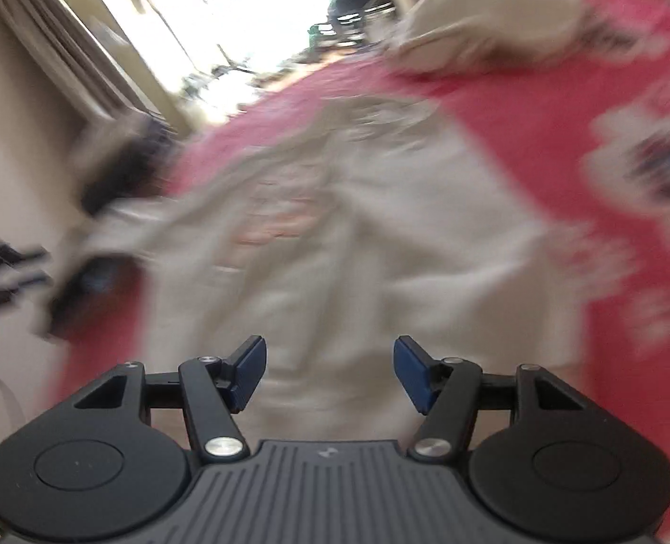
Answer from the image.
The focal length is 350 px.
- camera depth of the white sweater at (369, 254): 30.9 centimetres
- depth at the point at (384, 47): 61.1 centimetres
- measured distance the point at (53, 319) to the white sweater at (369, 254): 55.3 centimetres
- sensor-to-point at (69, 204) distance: 144.2 centimetres
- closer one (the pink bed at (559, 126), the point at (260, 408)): the point at (260, 408)
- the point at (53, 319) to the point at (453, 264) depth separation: 21.1 centimetres
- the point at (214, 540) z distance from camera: 3.6 centimetres
